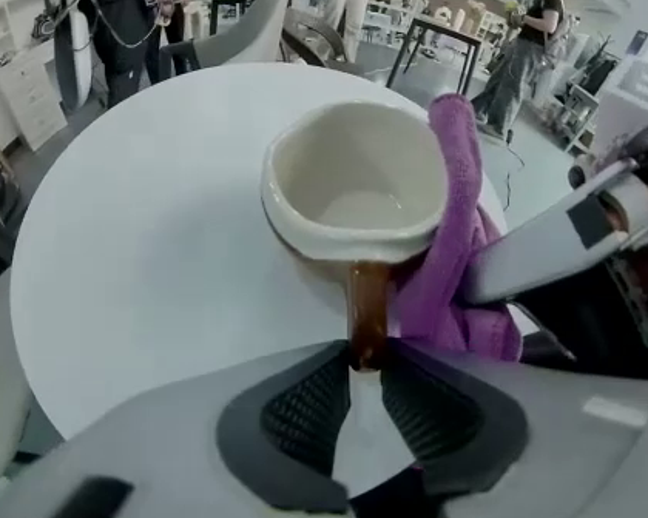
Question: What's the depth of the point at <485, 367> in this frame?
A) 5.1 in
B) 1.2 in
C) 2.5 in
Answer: C

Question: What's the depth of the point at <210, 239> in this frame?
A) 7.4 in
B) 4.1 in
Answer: A

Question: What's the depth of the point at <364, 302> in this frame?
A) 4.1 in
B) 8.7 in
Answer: A

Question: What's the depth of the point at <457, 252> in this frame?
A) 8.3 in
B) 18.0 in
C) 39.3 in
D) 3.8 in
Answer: D

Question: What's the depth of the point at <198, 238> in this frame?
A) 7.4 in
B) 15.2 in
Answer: A

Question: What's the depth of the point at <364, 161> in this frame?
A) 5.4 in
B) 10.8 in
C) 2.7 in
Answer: A

